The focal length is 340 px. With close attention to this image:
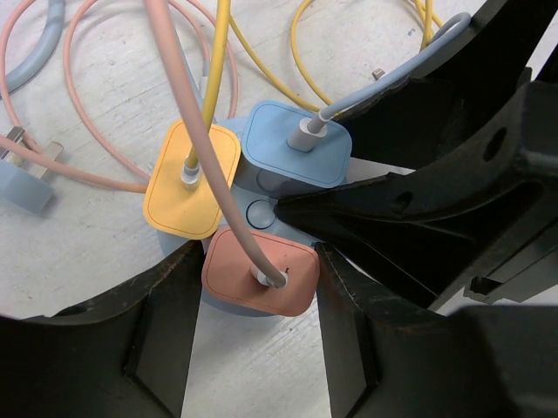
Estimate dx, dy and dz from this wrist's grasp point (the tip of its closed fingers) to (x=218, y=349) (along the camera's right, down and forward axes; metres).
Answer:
(-0.024, 0.058, 0.037)

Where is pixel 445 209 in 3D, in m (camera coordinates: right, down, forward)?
(0.040, -0.001, 0.079)

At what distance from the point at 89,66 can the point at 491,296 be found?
21.9 centimetres

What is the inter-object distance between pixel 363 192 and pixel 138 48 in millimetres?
156

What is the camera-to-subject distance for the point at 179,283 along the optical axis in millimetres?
111

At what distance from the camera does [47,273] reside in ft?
0.566

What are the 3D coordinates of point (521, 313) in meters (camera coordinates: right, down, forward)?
(0.024, 0.010, 0.033)

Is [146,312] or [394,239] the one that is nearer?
[146,312]

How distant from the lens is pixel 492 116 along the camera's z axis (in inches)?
5.01

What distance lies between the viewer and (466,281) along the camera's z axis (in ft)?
0.333

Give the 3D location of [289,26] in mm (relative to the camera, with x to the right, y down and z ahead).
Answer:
(11, -117, 213)

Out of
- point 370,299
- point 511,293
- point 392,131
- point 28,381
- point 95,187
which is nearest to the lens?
point 28,381

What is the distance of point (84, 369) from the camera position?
0.059 meters

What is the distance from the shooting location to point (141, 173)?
185 mm

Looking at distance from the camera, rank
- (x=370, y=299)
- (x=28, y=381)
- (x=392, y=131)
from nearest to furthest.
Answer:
(x=28, y=381), (x=370, y=299), (x=392, y=131)

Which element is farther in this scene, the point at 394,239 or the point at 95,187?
the point at 95,187

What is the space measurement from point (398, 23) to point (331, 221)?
17.2 centimetres

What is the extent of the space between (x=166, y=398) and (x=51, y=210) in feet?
0.413

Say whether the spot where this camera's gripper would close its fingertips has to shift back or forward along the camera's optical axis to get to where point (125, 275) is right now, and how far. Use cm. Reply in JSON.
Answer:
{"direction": "forward", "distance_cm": 3.1}

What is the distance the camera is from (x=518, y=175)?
0.196 ft

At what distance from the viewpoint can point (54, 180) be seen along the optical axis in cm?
17.7

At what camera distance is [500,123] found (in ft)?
0.224

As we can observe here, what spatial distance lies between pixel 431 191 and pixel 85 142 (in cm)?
17.3

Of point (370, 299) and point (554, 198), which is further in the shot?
point (370, 299)

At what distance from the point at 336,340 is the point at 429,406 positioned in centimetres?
5.2

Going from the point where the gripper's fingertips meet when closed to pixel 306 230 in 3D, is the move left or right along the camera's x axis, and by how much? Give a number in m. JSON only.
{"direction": "right", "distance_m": 0.021}

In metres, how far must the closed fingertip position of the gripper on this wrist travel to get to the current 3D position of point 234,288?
0.027
